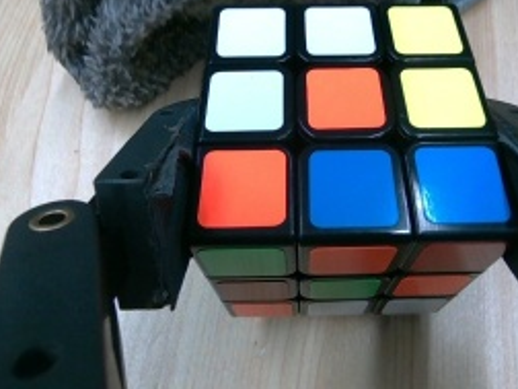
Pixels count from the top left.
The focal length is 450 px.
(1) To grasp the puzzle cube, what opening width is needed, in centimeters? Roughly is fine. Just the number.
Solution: 5
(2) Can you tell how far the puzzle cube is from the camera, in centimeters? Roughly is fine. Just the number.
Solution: 8
